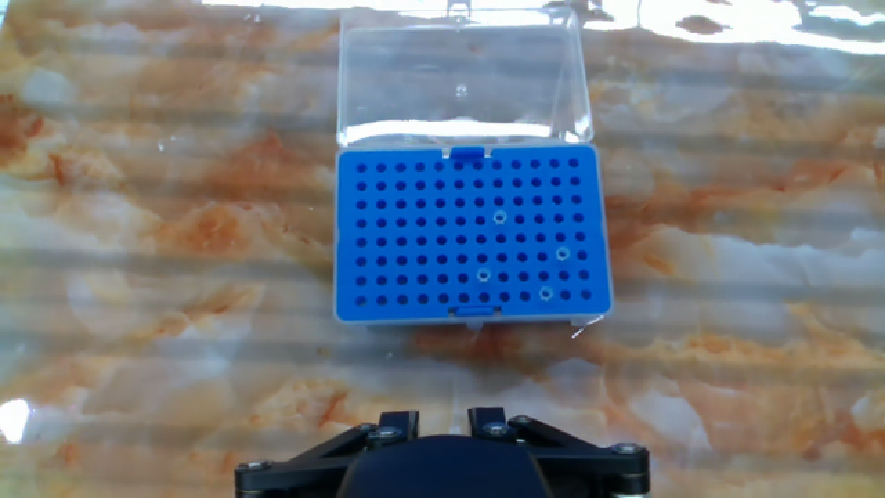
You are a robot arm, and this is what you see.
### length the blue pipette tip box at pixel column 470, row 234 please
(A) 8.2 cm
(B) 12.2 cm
(B) 12.2 cm

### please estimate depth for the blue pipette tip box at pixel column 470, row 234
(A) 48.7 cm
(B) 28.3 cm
(B) 28.3 cm

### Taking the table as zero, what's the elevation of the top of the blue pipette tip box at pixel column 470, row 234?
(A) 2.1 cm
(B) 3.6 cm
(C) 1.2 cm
(B) 3.6 cm

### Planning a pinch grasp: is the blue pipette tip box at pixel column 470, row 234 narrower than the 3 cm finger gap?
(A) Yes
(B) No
(B) No

